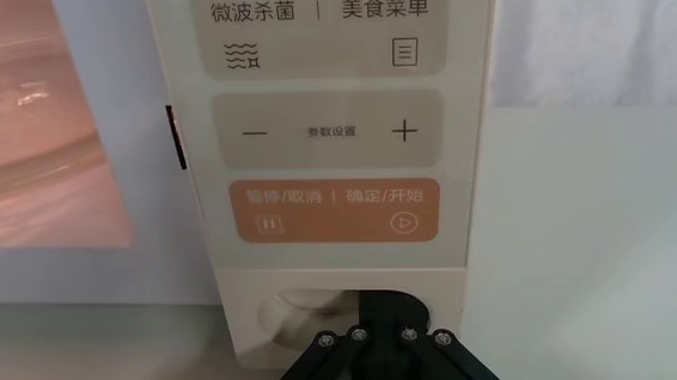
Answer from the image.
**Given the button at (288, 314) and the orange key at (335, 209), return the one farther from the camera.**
The button

